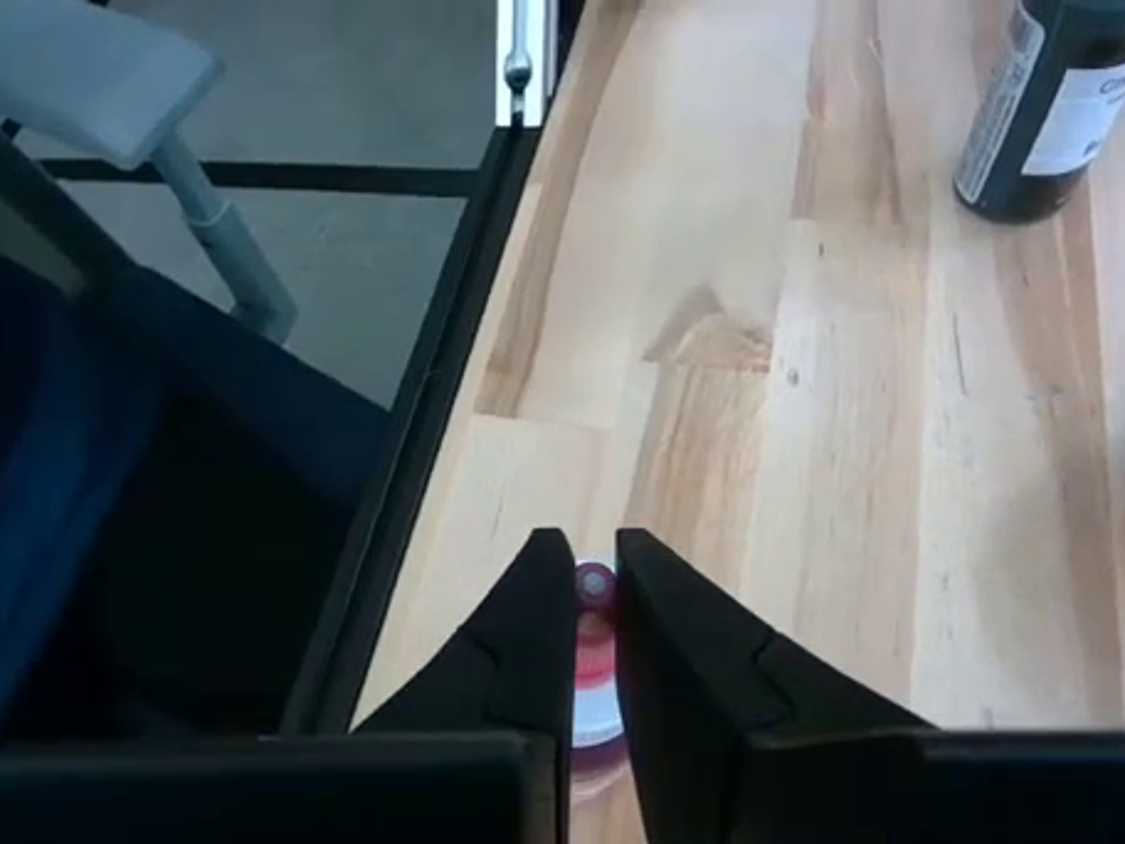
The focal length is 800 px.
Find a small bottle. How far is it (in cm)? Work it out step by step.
Position in the image: (1069, 70)
Edge pixels: (997, 67), (1112, 125)
Size in pixels = √((1112 − 997)² + (125 − 67)²) = 129 px
True size ≈ 3.4 cm
Depth = focal length × true size ÷ size in pixels = 800 × 3.4 ÷ 129 = 21.1 cm
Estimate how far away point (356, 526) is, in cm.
24.8
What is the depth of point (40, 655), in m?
0.476
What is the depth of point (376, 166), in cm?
156.2
